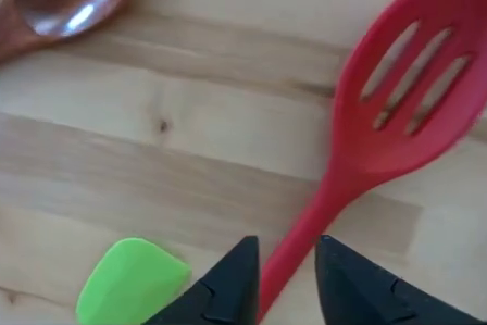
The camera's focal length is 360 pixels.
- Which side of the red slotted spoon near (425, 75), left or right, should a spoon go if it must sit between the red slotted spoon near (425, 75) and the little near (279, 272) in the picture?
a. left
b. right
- a. left
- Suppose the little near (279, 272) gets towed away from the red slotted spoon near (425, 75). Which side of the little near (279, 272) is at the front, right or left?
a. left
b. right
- a. left
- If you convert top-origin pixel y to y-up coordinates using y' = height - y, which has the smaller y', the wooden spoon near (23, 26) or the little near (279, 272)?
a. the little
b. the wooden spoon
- a. the little
